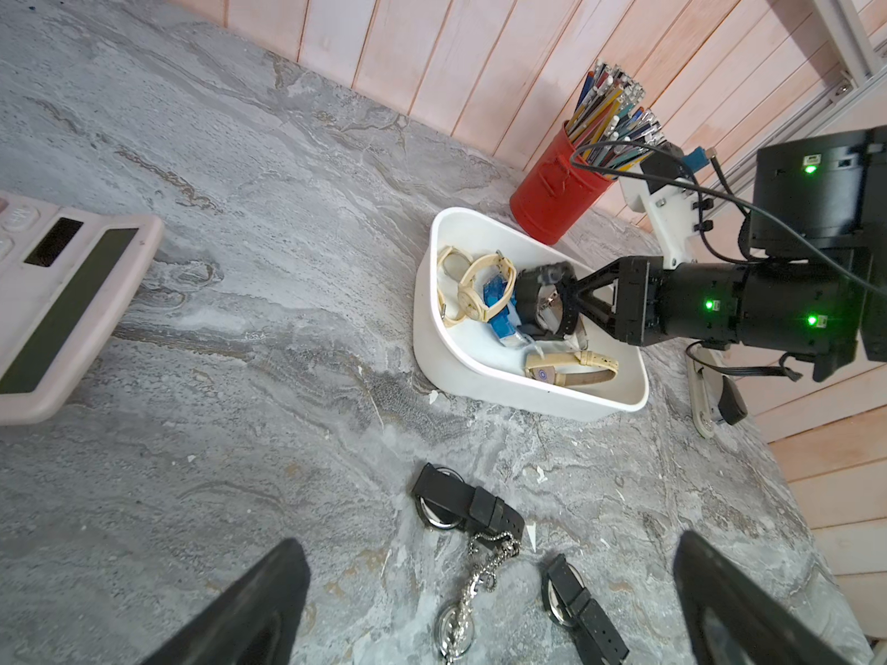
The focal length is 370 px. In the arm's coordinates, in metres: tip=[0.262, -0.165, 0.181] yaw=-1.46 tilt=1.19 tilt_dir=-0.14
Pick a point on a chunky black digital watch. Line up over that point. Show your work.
Chunky black digital watch: at (543, 300)
Where the gripper would land: (331, 602)
Gap right in the picture ≈ 0.121 m
Gap up in the picture ≈ 0.221 m
Picture right, in the arm's axes = (cos(yaw), sin(yaw)) = (cos(-1.46), sin(-1.46)) = (0.111, -0.994)
Picture up, in the arm's axes = (-sin(yaw), cos(yaw)) = (0.994, 0.111)
Move = gap right × picture right + gap up × picture up = 0.121 × (0.111, -0.994) + 0.221 × (0.994, 0.111) = (0.233, -0.096) m
Goal = tip + move = (0.262, -0.165) + (0.233, -0.096) = (0.495, -0.261) m
Distance to move = √(0.233² + (-0.096)²) = 0.252 m
Lined up already (within 0.02 m)? 0.252 ≥ 0.02, so no
